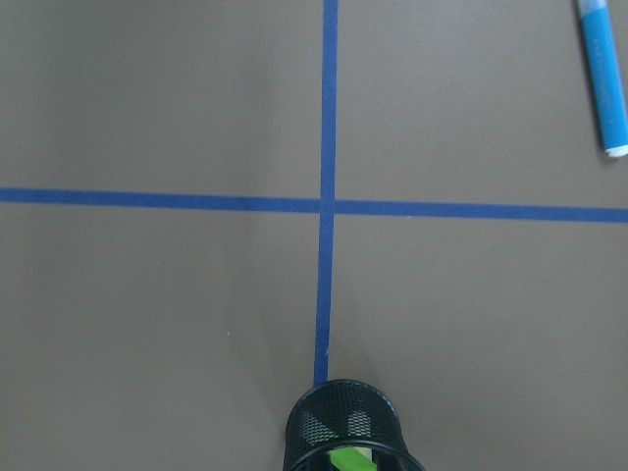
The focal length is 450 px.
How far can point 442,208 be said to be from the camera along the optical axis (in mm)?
359

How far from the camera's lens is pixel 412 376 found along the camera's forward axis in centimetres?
36.1

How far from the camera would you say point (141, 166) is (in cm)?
36.3

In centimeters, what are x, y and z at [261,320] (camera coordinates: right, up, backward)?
(-4.2, -6.9, -36.2)

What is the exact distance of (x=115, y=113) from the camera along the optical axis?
0.365m

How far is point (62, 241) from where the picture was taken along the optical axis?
14.32 inches

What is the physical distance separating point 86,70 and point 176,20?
83 millimetres

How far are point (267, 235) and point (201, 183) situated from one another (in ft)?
0.220

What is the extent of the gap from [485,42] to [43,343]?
429mm

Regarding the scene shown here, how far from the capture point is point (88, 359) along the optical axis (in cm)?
36.4

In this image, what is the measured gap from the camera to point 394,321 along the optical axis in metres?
0.360

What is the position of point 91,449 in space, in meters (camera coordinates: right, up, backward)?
(-0.180, -0.175, -0.365)

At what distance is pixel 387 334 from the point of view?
1.183ft

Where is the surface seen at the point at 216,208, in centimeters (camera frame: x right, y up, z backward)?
(-7.8, 2.0, -36.1)

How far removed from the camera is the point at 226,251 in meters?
0.362

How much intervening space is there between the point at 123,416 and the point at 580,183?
0.410 metres

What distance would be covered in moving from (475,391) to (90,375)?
308 millimetres

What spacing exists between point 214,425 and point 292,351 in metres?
0.087
